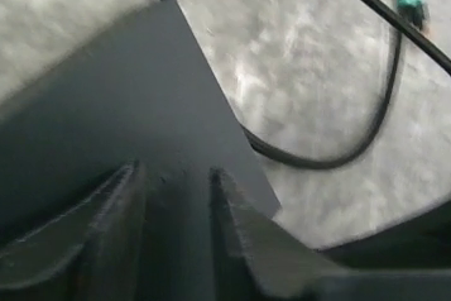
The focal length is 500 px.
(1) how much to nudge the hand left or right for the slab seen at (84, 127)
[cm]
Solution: left by 2.7
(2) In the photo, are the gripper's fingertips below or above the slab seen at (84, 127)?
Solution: below
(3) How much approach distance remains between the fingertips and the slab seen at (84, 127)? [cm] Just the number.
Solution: 1.0
